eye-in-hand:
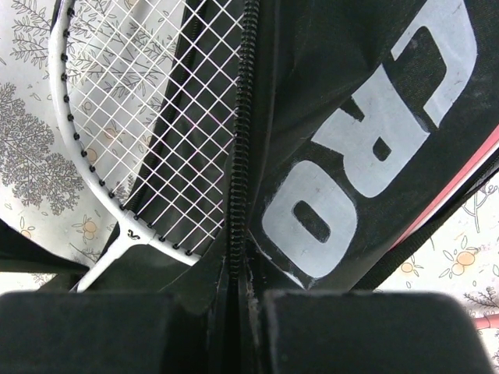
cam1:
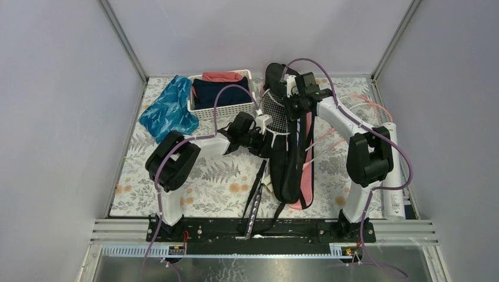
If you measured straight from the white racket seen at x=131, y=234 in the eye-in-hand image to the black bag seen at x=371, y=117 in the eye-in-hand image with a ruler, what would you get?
16.6 cm.
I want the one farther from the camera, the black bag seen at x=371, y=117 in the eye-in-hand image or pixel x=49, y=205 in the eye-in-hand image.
Pixel x=49, y=205 in the eye-in-hand image.
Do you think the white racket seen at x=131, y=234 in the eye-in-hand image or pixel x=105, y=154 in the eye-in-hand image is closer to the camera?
The white racket seen at x=131, y=234 in the eye-in-hand image.
